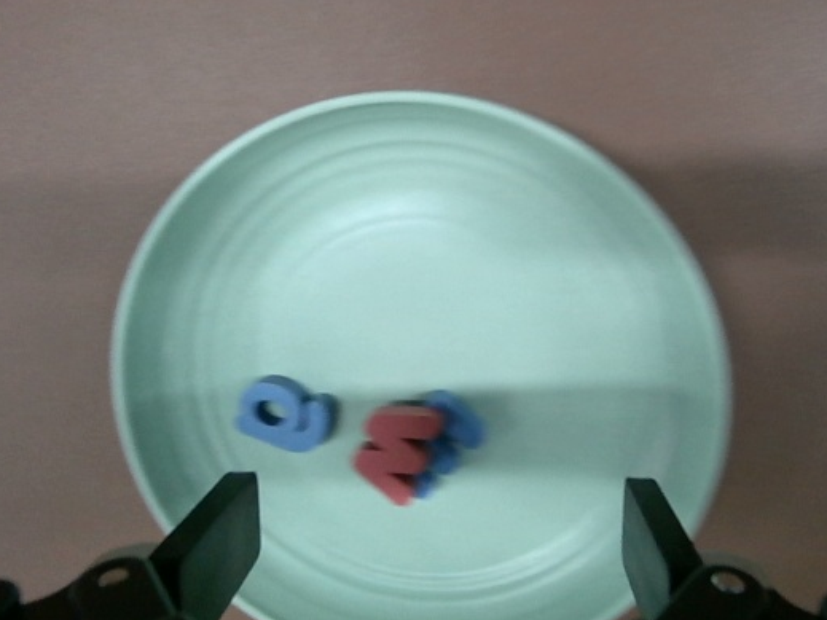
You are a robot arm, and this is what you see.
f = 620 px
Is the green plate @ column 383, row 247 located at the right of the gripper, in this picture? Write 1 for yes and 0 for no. 0
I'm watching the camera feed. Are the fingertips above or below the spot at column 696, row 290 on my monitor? below
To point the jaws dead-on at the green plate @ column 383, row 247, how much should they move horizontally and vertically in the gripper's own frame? 2 cm left / 7 cm up
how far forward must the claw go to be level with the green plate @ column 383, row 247 5 cm
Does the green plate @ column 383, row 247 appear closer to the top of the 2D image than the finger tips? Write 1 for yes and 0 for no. 1
